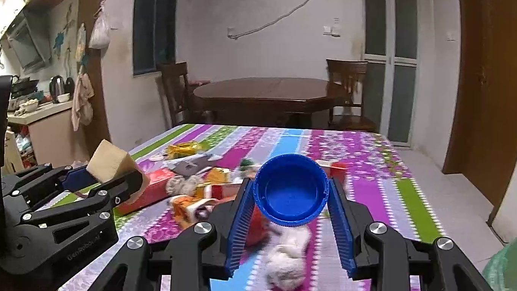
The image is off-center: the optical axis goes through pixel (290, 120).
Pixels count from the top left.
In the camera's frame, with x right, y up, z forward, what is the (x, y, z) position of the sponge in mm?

(-121, -26, 118)

